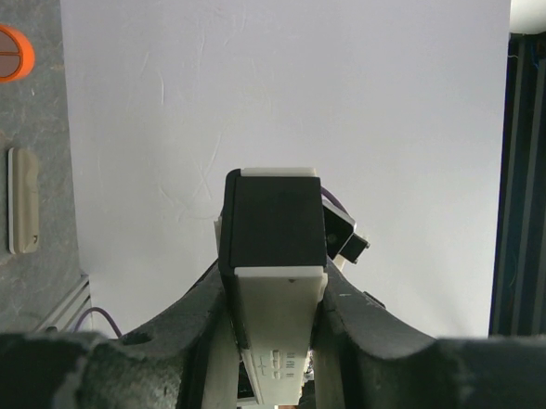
range to the spot at column 75, row 209	31 inches
range to the spot at column 326, row 27	32 inches
range to the spot at column 27, row 206	20 inches
range to the spot at column 525, row 145	99 inches
